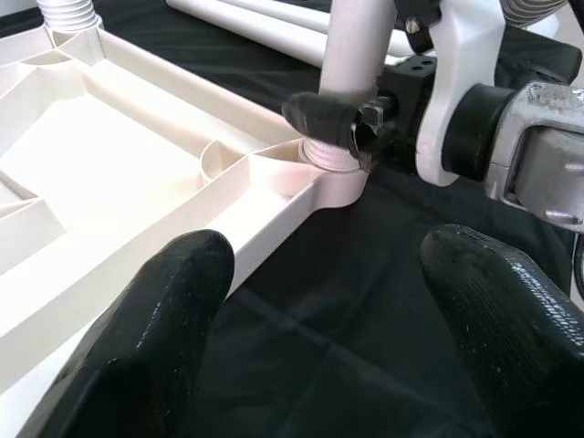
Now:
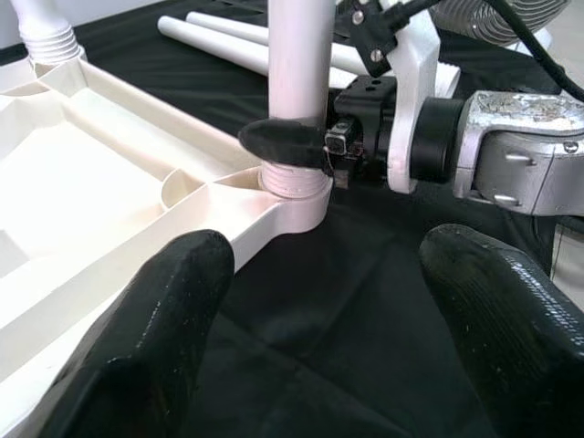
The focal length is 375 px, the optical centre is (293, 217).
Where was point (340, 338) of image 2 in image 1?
[370, 315]
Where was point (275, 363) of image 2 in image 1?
[305, 339]
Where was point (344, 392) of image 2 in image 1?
[376, 368]
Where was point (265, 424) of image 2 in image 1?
[300, 399]
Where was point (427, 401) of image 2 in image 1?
[458, 376]
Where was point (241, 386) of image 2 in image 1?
[273, 361]
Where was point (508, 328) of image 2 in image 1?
on the gripper
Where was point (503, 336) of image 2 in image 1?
on the gripper
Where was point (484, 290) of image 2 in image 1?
on the gripper
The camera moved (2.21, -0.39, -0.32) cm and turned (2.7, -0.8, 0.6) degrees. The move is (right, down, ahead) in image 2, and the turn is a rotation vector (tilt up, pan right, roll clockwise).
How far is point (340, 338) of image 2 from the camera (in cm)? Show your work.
In image 1: (370, 315)
Lens distortion: small
Corrected for the turn = (370, 315) rotated by (-2.7, 0.8, -0.6) degrees = (378, 334)
Shift in x = 378 − 340 = 38 px
Pixels from centre = 378 − 293 = 85 px
Depth = (focal length × move right − pixels from centre × move ahead) ÷ shift = (375 × 2.21 − 85 × (-0.32)) ÷ 38 = (828.75 − (-27.2)) ÷ 38 = 855.95 ÷ 38 = 22.5 cm
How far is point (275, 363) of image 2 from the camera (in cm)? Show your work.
In image 1: (305, 339)
Lens distortion: small
Corrected for the turn = (305, 339) rotated by (-2.7, 0.8, -0.6) degrees = (312, 359)
Shift in x = 312 − 275 = 37 px
Pixels from centre = 312 − 293 = 19 px
Depth = (focal length × move right − pixels from centre × move ahead) ÷ shift = (375 × 2.21 − 19 × (-0.32)) ÷ 37 = (828.75 − (-6.08)) ÷ 37 = 834.83 ÷ 37 = 22.6 cm
